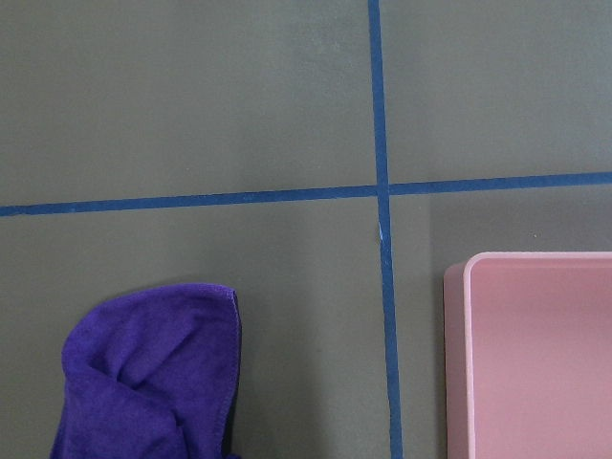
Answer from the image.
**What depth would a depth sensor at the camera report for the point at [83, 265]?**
0.416 m

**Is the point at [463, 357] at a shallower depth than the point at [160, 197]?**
Yes

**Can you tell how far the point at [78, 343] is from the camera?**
0.397 m

